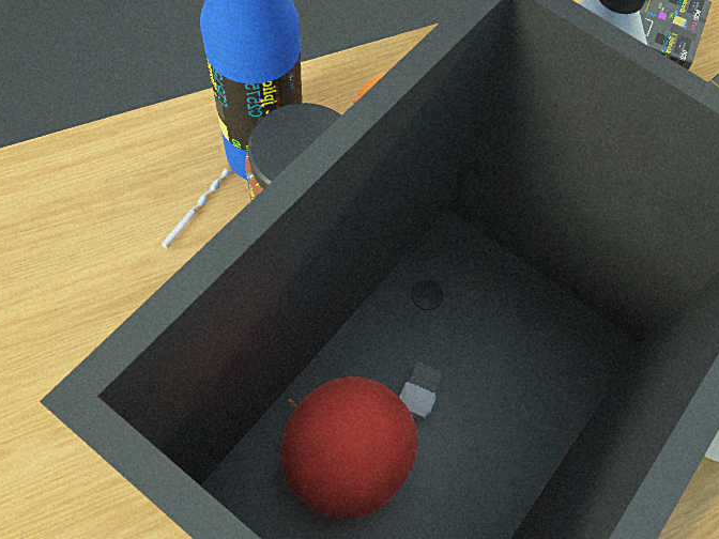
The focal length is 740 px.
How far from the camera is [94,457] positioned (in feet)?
1.556

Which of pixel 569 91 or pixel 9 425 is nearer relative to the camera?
pixel 569 91

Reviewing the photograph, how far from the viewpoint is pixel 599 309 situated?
1.721 ft

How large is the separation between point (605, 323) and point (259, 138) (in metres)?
0.276

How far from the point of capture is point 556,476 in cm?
45.8

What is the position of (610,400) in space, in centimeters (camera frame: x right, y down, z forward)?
(16.1, 8.4, 46.5)

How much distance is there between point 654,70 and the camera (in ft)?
1.146

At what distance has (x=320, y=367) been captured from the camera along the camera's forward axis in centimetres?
50.3

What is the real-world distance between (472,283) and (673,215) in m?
0.165

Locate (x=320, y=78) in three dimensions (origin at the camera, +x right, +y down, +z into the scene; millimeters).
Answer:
(-32, -158, 616)

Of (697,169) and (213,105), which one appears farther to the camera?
(213,105)

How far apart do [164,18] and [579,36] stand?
1262 mm

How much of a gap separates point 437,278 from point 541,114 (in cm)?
15.8

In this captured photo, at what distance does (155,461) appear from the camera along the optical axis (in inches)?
10.21

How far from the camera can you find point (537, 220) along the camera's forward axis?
0.497 metres

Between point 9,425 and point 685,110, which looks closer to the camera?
point 685,110

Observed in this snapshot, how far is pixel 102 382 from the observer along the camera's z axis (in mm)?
271
